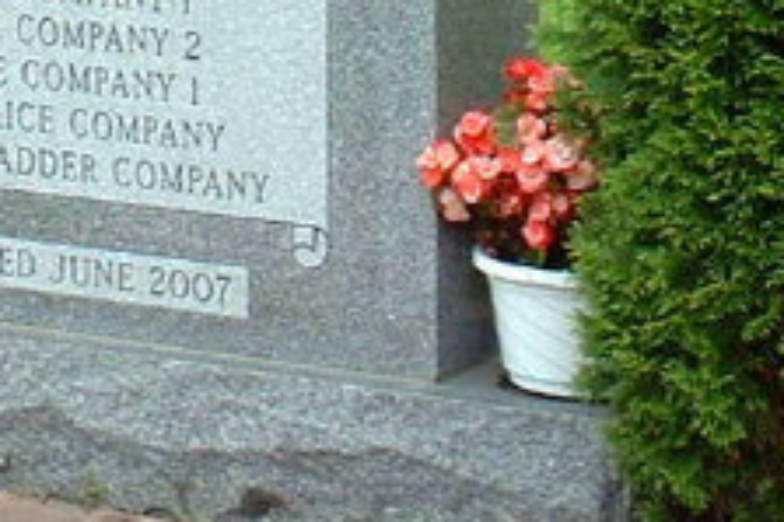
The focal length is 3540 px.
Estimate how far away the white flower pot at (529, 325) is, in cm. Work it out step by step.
Opposite edges: (473, 254), (579, 398)
Physical size: about 25.1 cm
Apparent size = sqrt((579 - 473)^2 + (398 - 254)^2) = 179 px
Distance from the camera = focal length * physical size / apparent size = 3540 * 25.1 / 179 = 496.4 cm
